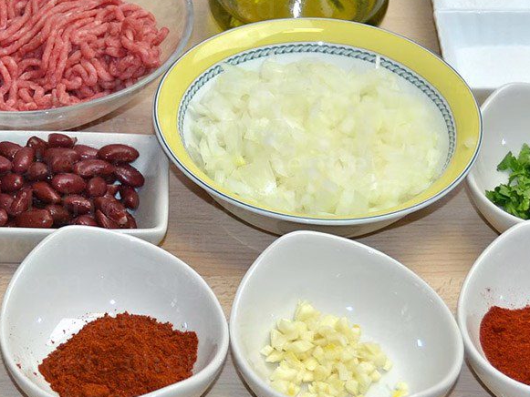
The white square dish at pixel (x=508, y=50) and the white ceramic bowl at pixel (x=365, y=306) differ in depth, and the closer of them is the white ceramic bowl.
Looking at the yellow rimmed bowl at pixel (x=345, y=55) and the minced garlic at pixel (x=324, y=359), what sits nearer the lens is the minced garlic.
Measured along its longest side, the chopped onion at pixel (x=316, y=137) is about 13.1 centimeters.
